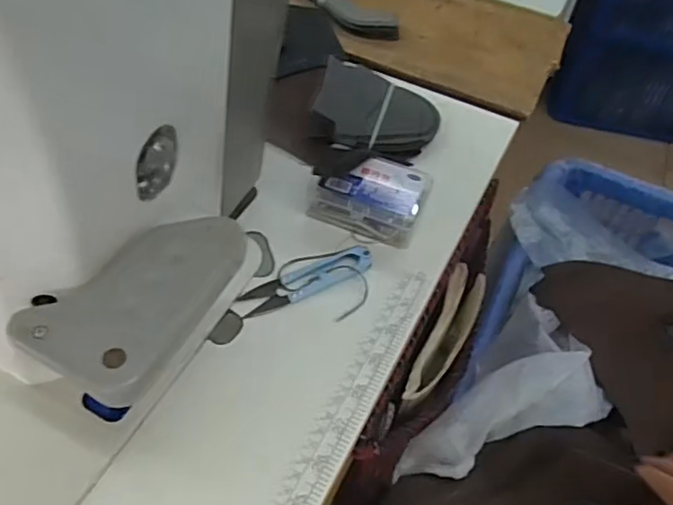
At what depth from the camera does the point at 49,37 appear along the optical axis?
0.818 metres

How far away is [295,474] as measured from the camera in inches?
13.79

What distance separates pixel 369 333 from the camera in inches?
16.20

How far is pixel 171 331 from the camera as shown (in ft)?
0.972

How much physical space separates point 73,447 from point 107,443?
0.71 inches

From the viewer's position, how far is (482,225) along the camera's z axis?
1.736 feet

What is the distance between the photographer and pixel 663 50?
57.22 inches

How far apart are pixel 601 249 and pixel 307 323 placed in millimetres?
404

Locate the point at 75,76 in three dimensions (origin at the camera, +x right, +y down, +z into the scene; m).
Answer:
(-0.368, -0.248, 0.861)

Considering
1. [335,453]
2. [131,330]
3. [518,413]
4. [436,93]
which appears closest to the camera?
[131,330]

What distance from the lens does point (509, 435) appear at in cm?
49.8

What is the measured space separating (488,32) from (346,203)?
0.295 meters

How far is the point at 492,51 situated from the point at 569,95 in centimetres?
101.9

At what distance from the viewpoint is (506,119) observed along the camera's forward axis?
1.818 ft

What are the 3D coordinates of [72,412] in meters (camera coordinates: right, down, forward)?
(-0.152, 0.092, 0.352)

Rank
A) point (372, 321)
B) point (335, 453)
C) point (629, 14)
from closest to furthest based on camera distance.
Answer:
point (335, 453) < point (372, 321) < point (629, 14)

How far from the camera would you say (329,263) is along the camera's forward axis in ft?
1.453

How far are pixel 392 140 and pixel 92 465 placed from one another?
0.328 meters

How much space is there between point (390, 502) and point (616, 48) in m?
1.297

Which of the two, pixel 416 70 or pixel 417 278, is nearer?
pixel 417 278

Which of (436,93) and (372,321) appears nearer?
(372,321)

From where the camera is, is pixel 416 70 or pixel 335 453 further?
pixel 416 70

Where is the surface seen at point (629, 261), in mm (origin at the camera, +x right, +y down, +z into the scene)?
(313, 9, 653)
